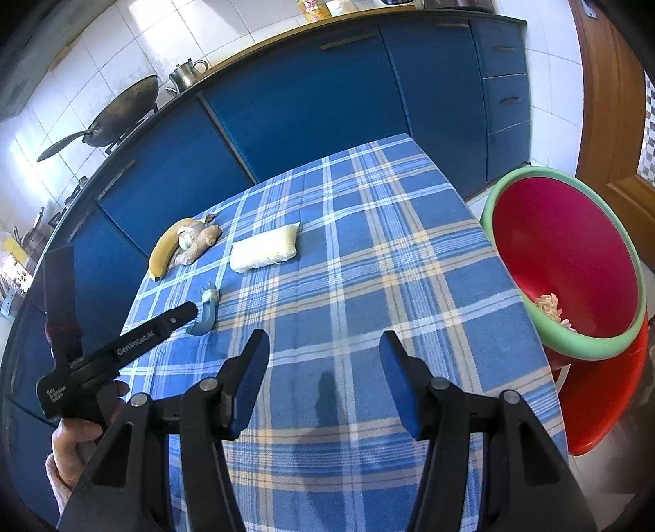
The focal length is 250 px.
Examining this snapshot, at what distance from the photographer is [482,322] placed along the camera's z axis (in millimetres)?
155

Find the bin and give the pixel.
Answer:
(573, 254)

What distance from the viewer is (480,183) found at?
34.55 inches

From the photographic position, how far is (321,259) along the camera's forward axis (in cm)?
25.4

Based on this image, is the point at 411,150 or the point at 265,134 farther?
the point at 265,134

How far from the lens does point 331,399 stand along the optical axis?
0.538 feet

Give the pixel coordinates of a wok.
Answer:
(123, 115)

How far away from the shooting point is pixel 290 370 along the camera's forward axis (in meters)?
0.190

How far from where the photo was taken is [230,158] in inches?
20.87

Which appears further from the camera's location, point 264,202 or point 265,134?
point 265,134

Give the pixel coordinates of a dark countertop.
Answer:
[172,96]

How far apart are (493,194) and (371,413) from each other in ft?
0.839

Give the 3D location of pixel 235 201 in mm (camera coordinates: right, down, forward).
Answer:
(-164, -126, 425)

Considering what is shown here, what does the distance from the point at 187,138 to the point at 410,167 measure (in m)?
0.486

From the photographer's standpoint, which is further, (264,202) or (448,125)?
(448,125)

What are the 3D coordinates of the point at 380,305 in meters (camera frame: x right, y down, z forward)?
(0.043, 0.028, 0.197)

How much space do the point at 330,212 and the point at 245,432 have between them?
0.812ft

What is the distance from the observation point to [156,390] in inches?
8.88

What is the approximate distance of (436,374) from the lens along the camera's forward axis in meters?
0.147

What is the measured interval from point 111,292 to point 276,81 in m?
0.788
